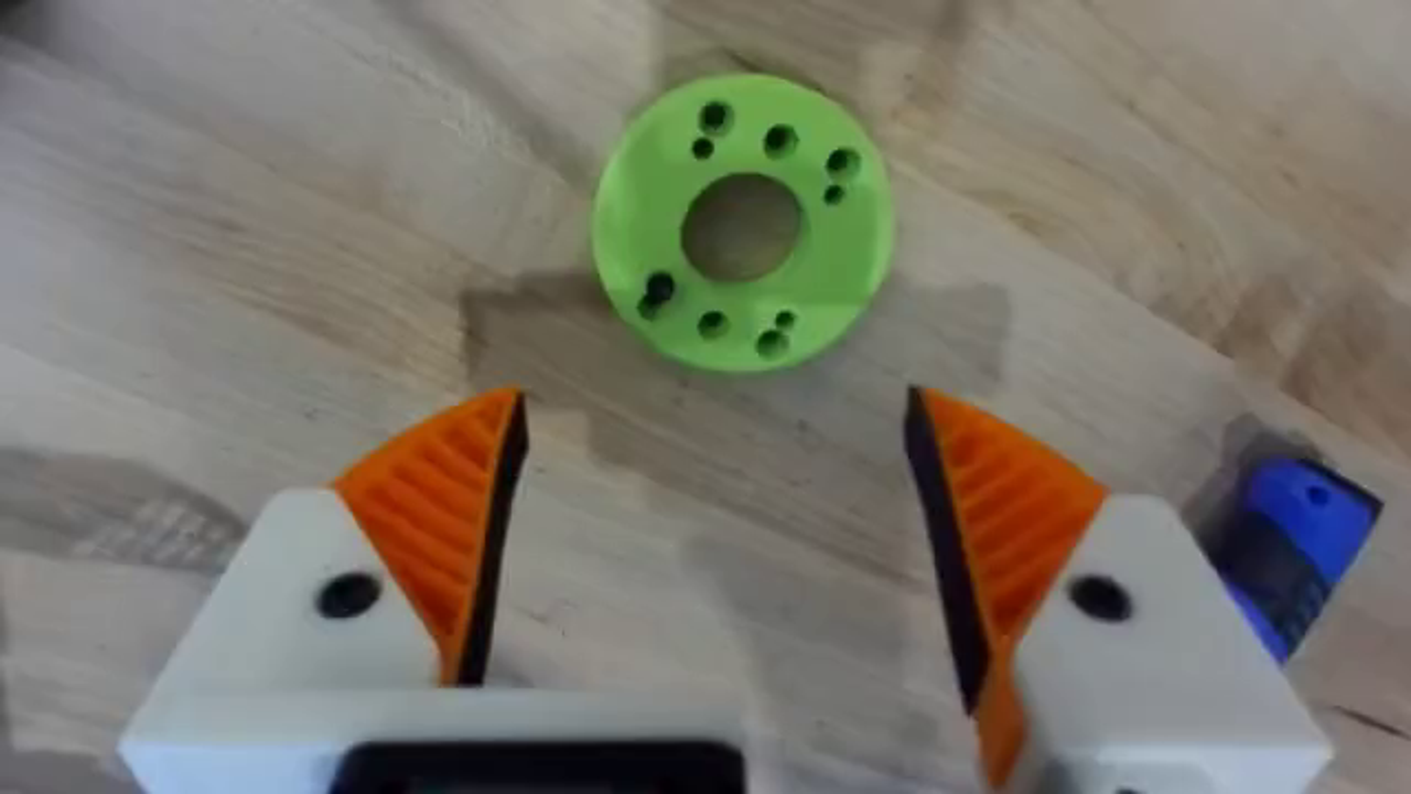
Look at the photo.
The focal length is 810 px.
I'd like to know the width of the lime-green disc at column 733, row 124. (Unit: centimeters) 9cm, roughly.
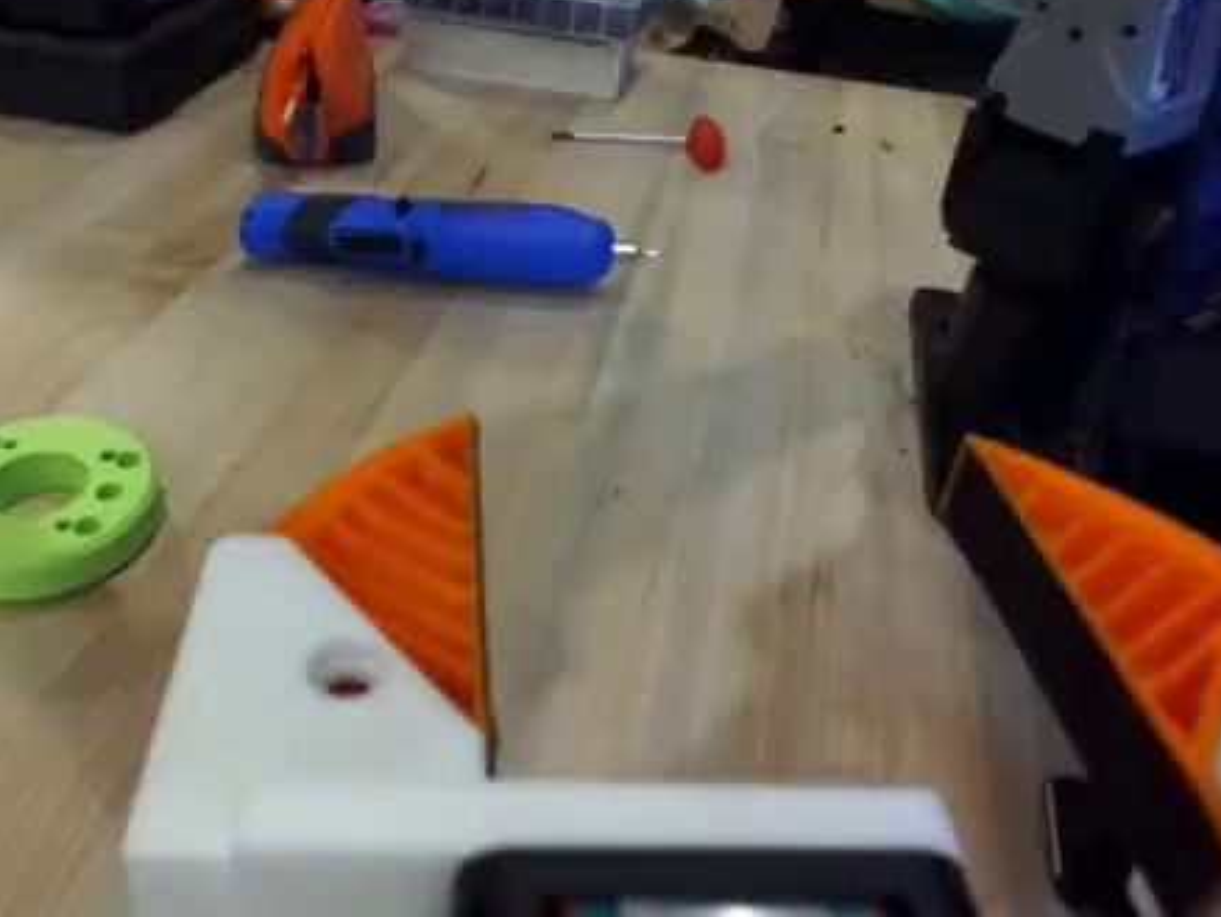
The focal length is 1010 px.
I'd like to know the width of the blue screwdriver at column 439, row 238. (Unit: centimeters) 4cm, roughly.
